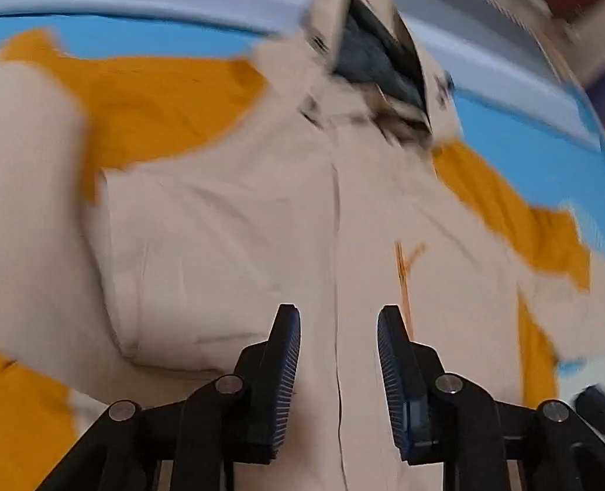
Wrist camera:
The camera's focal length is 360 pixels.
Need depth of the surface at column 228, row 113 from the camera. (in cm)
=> 30.5 cm
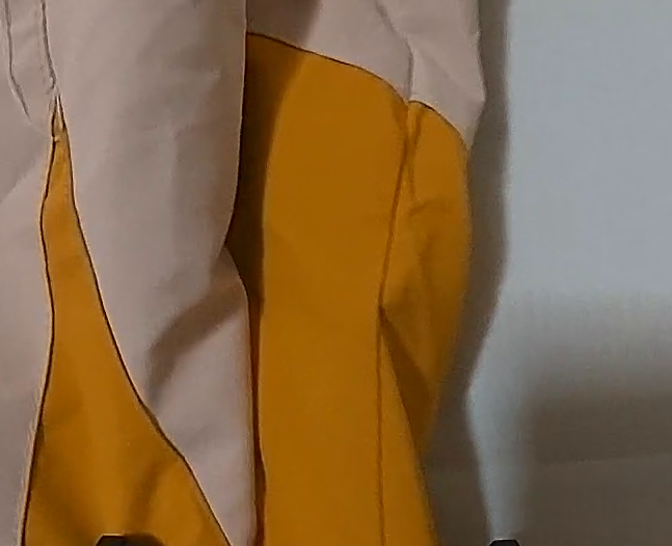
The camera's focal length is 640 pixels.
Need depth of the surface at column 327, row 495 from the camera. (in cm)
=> 9.9 cm
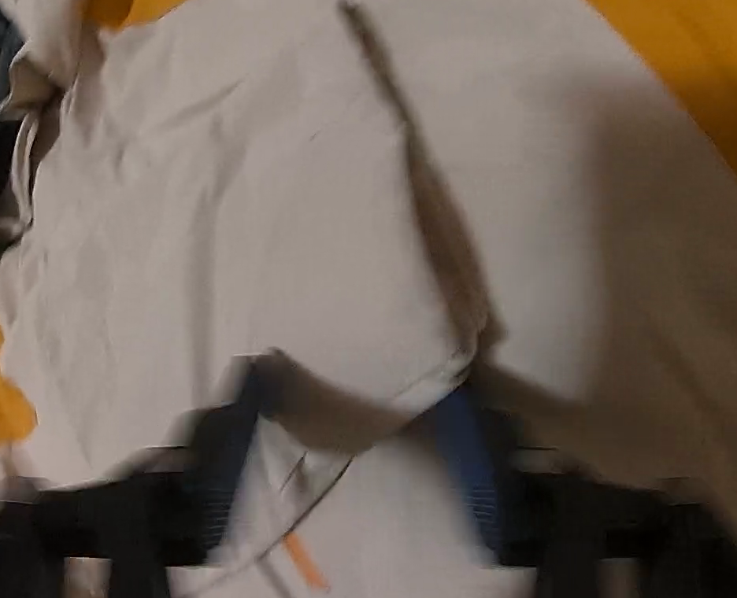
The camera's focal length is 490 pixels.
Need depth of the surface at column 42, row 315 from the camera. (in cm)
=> 22.8 cm
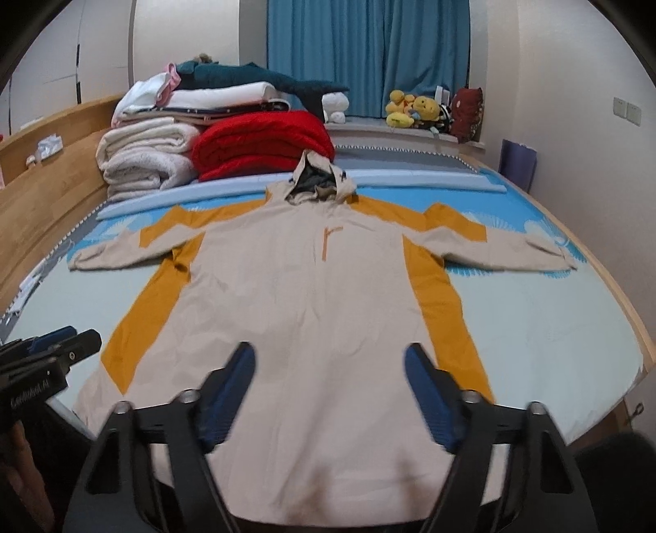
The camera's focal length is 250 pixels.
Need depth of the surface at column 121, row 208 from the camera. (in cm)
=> 74.0 cm
